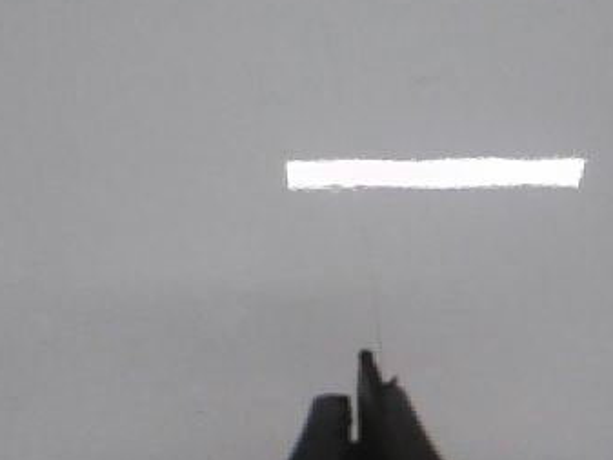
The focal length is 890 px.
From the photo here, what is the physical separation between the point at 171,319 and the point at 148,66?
89 mm

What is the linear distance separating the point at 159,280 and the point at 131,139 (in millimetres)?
51

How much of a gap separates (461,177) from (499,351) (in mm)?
60

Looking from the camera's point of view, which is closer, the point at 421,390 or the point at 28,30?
the point at 421,390

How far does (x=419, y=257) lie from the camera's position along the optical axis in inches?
11.92

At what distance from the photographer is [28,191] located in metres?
0.324

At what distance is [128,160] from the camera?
317 millimetres

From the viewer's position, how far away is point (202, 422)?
302 millimetres

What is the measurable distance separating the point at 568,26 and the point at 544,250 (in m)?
0.079

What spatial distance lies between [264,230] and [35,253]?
0.082 m

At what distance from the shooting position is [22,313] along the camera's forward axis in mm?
317

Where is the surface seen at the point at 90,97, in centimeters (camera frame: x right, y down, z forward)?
(-7.6, -4.7, 32.1)

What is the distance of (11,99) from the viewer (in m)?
0.326

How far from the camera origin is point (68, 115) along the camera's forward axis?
0.322 meters

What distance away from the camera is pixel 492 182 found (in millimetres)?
304

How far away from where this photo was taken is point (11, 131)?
32.6 cm

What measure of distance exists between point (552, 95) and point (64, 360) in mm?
190

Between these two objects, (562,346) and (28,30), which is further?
(28,30)

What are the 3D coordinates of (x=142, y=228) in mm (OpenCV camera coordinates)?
(-57, -1, 313)

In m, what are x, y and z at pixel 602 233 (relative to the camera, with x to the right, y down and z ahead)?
(0.100, 0.001, 0.299)
